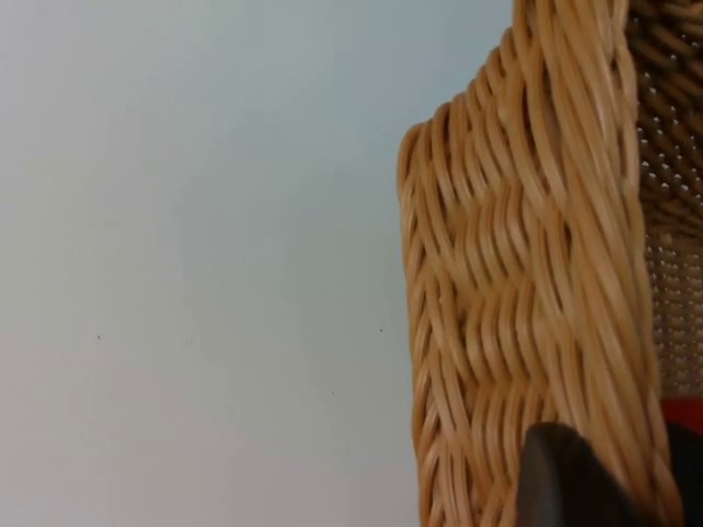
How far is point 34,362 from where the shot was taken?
0.25 m

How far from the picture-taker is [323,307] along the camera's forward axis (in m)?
0.32

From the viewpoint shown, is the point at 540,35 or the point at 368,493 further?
the point at 368,493

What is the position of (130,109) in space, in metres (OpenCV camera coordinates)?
(-0.100, -0.074, 0.302)

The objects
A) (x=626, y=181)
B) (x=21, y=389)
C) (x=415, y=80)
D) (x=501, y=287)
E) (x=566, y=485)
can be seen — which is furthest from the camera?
(x=415, y=80)

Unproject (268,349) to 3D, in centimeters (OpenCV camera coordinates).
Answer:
(-3.9, 3.3, 30.0)

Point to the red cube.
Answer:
(683, 415)

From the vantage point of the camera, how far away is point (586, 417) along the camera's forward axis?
113mm

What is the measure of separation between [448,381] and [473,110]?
6.4cm

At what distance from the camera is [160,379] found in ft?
0.90

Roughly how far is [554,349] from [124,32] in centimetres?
26.8

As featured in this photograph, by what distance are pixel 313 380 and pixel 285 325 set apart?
28 millimetres

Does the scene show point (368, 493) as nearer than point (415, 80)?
Yes

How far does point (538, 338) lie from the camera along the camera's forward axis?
129 mm

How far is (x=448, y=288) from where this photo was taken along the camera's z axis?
0.528 feet

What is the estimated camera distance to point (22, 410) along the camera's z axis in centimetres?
24.6

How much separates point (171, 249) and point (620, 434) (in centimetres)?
22.5

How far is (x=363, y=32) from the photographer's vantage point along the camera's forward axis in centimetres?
38.7
